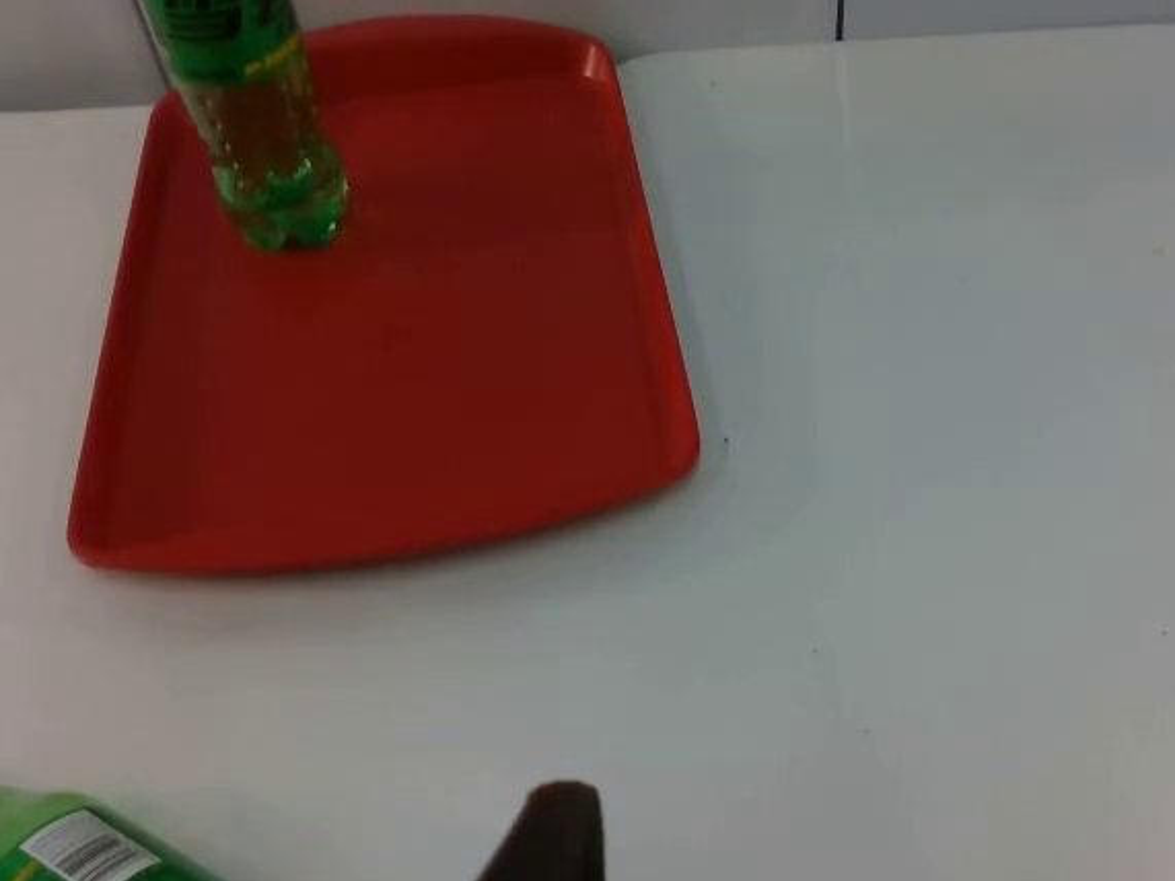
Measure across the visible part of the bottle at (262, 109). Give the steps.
Real size ≈ 5.5 cm
Edges: (197, 130), (313, 94)
Size in the image = √((313 - 197)² + (130 - 94)²) = 121 px
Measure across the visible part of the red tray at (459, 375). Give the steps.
Real size ≈ 25.5 cm
Edges: (106, 333), (653, 245)
Size in the image = √((653 - 106)² + (333 - 245)²) = 554 px
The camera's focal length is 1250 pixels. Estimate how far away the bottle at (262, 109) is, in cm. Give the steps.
Depth = focal length · real size / size in the image = 1250 · 5.5 / 121 = 56.8 cm
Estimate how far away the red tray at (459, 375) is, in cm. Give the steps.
Depth = focal length · real size / size in the image = 1250 · 25.5 / 554 = 57.5 cm
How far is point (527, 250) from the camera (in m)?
0.616
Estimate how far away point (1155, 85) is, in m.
0.671
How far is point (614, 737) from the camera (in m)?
0.440
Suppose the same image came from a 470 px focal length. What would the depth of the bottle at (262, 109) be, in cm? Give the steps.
Depth = focal length · real size / size in the image = 470 · 5.5 / 121 = 21.4 cm
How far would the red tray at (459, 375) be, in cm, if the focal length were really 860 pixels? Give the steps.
Depth = focal length · real size / size in the image = 860 · 25.5 / 554 = 39.6 cm
